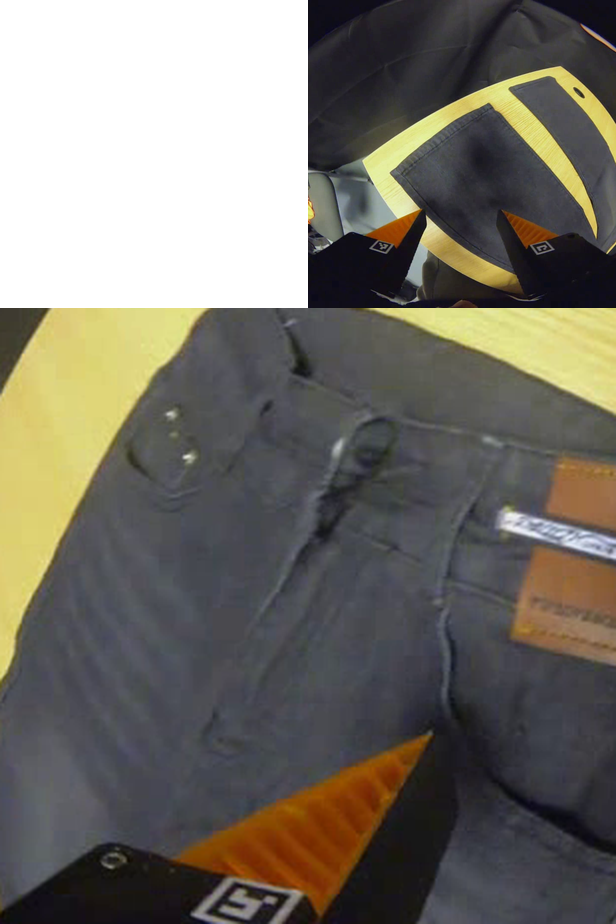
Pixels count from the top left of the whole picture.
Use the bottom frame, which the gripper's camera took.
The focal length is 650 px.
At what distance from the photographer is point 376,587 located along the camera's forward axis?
23.3 centimetres

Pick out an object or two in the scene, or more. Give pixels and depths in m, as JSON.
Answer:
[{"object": "waist", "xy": [517, 497], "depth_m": 0.202}, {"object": "jeans", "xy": [358, 624], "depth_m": 0.236}]

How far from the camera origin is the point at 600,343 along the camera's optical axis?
0.190m

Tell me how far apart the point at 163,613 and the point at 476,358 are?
0.195m

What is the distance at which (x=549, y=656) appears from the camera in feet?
0.623

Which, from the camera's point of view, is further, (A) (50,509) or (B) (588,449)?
(A) (50,509)

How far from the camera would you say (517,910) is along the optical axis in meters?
0.188

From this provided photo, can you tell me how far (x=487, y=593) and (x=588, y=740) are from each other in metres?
0.064

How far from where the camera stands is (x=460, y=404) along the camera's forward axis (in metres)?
0.222

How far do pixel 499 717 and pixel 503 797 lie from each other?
0.099 feet

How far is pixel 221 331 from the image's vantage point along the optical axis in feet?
1.031

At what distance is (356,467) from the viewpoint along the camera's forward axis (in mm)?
244

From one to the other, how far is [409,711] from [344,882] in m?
0.123

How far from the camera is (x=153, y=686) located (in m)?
0.313

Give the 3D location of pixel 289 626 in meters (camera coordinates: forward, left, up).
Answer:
(0.257, 0.008, -0.005)

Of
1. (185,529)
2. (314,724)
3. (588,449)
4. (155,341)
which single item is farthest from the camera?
(155,341)

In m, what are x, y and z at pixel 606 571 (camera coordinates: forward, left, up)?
(0.180, -0.092, 0.014)

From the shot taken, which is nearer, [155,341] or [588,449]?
[588,449]
